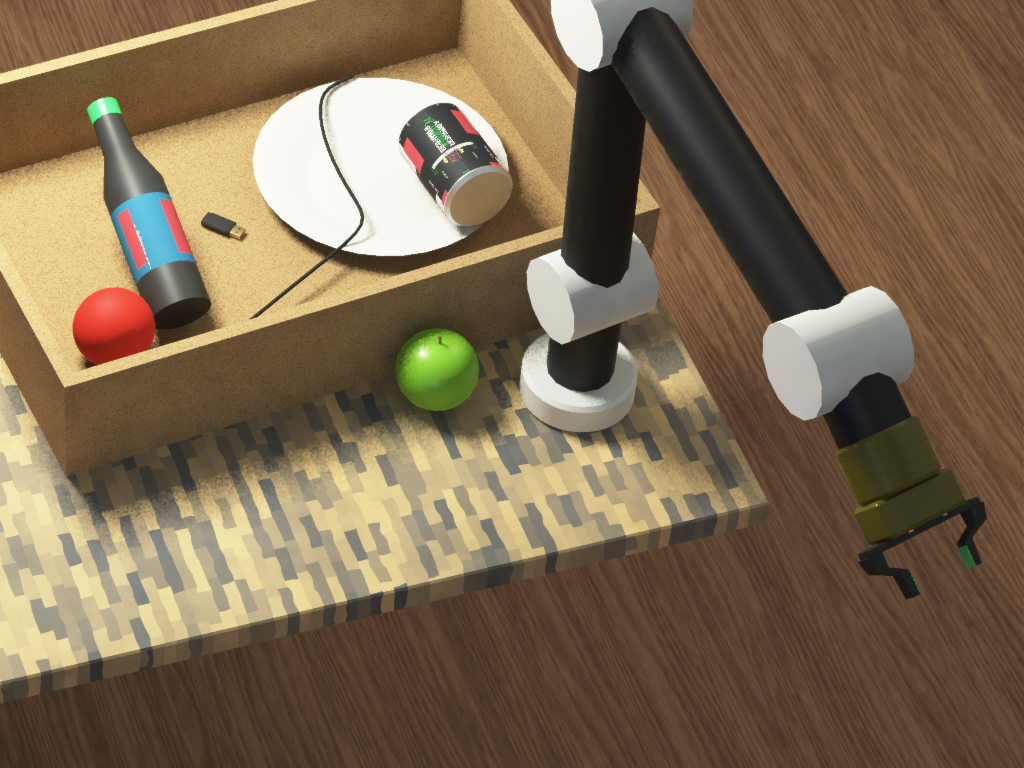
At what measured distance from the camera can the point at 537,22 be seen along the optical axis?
4.510 metres

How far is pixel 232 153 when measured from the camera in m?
3.329

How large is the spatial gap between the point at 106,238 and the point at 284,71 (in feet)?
0.896

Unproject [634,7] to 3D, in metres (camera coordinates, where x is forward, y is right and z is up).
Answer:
(2.781, 0.102, 0.313)

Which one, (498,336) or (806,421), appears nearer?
(498,336)

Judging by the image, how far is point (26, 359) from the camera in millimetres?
3040

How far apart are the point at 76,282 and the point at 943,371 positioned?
1340 mm

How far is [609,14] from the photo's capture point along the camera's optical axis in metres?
2.771

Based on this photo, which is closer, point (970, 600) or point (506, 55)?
point (506, 55)

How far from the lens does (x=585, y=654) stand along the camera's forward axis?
3.790m

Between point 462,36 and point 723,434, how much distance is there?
22.29 inches

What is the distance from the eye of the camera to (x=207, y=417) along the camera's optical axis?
3.066 m

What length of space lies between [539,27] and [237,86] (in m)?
1.207

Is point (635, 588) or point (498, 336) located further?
point (635, 588)

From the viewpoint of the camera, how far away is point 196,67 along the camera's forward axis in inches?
130.14

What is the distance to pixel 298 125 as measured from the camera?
3.343 m

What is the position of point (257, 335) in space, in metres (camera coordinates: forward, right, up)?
(3.017, -0.229, 0.044)

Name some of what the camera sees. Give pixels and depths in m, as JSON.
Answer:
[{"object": "bottle", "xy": [147, 225], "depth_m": 3.137}, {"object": "can", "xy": [455, 164], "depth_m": 3.213}]
